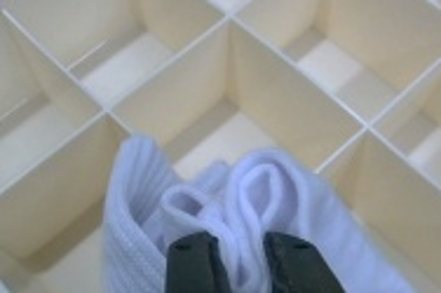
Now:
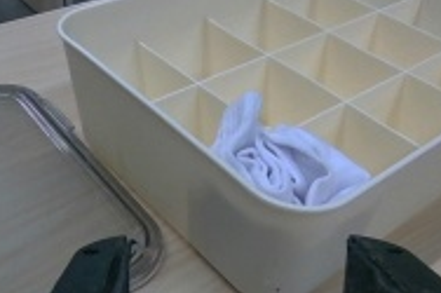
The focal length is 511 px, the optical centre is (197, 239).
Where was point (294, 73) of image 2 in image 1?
[280, 62]
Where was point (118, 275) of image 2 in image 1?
on the gripper
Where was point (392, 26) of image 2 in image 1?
out of view
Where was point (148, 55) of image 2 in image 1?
[22, 40]
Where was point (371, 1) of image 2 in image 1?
out of view
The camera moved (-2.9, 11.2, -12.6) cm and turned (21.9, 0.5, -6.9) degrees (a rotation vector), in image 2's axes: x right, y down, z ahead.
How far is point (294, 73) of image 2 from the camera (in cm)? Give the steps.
Same point in image 1: (280, 62)
Lens distortion: small
Corrected for the turn = (280, 62) rotated by (-21.9, -0.5, 6.9) degrees = (279, 274)
Parallax in y = 274 - 73 = 201 px
Pixels from centre = 274 - 239 = 35 px
Depth = (focal length * move down - pixels from centre * move ahead) / parallax = (511 * 11.2 - 35 * (-12.6)) / 201 = (5723.2 - (-441)) / 201 = 6164.2 / 201 = 30.7 cm
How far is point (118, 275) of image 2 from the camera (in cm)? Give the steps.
Same point in image 1: it moves with the camera, so can't triangulate
Estimated depth ≈ 8.9 cm
